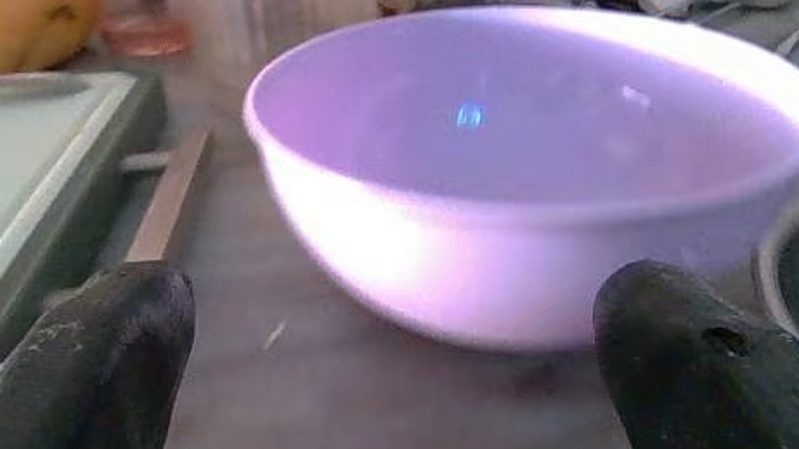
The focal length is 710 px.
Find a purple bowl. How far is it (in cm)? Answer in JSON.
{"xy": [539, 174], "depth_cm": 22.4}
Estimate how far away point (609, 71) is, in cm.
22.2
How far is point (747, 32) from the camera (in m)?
0.399
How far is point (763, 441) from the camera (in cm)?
6.2
